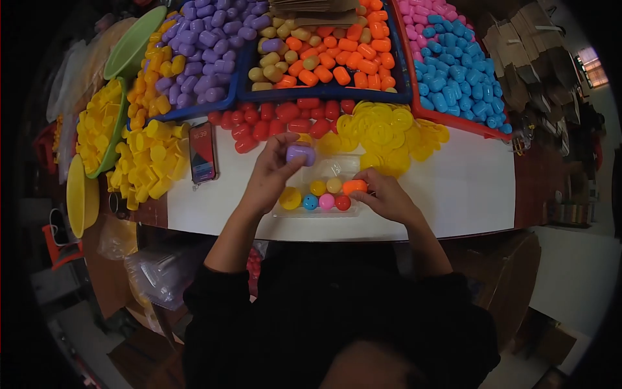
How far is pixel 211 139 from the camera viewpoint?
0.41 m

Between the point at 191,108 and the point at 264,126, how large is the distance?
7.62 inches

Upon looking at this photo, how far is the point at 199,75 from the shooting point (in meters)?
0.33

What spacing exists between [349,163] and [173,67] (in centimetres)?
46.4

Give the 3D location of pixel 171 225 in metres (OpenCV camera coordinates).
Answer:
(-0.407, 0.084, 0.412)

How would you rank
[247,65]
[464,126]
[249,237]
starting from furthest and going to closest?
[464,126] → [247,65] → [249,237]

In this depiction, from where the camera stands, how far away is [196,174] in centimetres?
39.9

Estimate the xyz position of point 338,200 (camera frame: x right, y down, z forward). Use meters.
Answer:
(0.026, 0.014, 0.384)

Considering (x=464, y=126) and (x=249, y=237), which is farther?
(x=464, y=126)

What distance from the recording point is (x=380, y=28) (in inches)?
13.35

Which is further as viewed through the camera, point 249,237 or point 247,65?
point 247,65

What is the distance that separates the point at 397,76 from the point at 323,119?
209 millimetres

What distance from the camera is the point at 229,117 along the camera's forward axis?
0.38 m

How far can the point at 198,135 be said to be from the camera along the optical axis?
0.40m

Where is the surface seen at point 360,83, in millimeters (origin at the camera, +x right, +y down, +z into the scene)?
(84, -258, 411)

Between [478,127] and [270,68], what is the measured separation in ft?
1.76

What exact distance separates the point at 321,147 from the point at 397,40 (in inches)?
13.57

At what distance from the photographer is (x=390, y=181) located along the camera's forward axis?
32.2 centimetres

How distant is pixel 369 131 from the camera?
0.39 metres

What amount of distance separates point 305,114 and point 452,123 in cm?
35.1

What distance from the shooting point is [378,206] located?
323 millimetres

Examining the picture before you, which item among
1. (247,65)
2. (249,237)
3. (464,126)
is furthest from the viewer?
(464,126)
